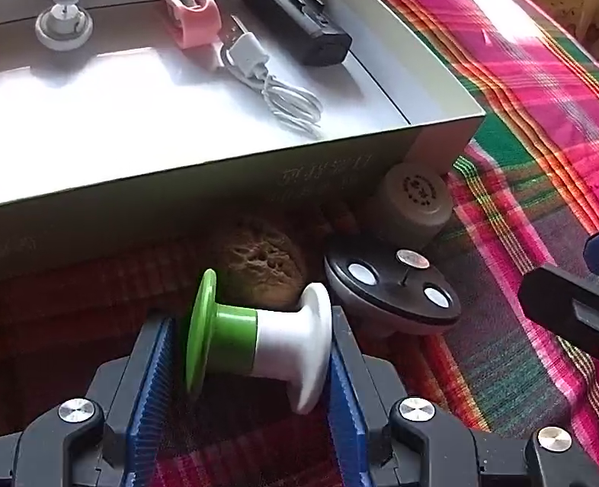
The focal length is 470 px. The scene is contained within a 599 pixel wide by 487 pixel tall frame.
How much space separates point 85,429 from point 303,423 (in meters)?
0.067

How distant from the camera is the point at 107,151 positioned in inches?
6.09

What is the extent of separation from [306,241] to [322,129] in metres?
0.056

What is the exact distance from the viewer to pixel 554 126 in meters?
0.249

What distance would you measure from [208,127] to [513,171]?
14.5cm

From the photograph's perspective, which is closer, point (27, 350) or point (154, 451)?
point (154, 451)

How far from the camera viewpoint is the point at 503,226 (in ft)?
0.618

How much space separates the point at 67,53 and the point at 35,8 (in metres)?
0.038

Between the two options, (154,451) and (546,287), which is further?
(546,287)

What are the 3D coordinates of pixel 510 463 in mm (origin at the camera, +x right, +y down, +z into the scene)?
(39, 40, 73)

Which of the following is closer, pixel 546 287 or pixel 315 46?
pixel 546 287

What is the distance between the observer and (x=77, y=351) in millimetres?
117

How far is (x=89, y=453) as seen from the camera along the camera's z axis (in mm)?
71

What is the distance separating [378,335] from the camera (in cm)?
13.8

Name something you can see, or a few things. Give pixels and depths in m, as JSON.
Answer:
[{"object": "green-and-white spool", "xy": [255, 354], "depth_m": 0.107}, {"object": "beige round cap", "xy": [410, 202], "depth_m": 0.154}, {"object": "walnut", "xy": [259, 261], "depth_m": 0.122}, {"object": "green-edged box", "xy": [121, 208], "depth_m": 0.115}]

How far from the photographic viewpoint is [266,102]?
190 mm

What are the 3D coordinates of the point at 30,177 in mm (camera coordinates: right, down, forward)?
(-91, -21, 140)

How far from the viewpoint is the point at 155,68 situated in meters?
0.184
